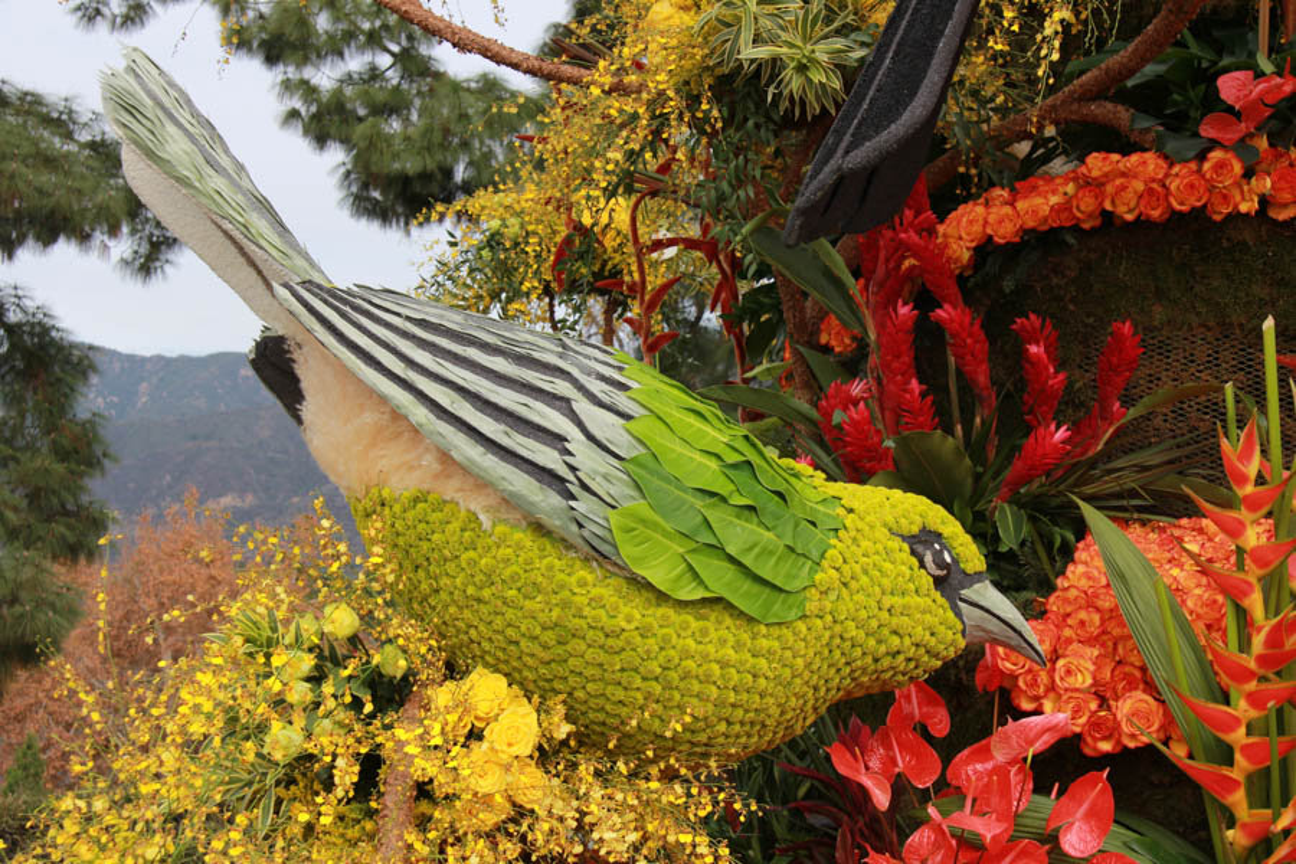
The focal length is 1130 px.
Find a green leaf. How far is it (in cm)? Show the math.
Pixel: (1152, 631)
Opposite edges: (1077, 498), (1227, 763)
Size in the image = √((1227 - 1077)² + (763 - 498)²) = 305 px
Actual size ≈ 45.1 cm
Depth = focal length × actual size / size in the image = 1130 × 45.1 / 305 = 167.1 cm
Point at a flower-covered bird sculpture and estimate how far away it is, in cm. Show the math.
Pixel: (572, 490)
Opposite edges: (104, 101), (1040, 655)
Size in the image = √((1040 - 104)² + (655 - 101)²) = 1088 px
Actual size ≈ 133.0 cm
Depth = focal length × actual size / size in the image = 1130 × 133.0 / 1088 = 138.1 cm
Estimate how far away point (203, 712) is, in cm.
136.9
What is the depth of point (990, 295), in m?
2.251
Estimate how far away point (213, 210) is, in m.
1.362
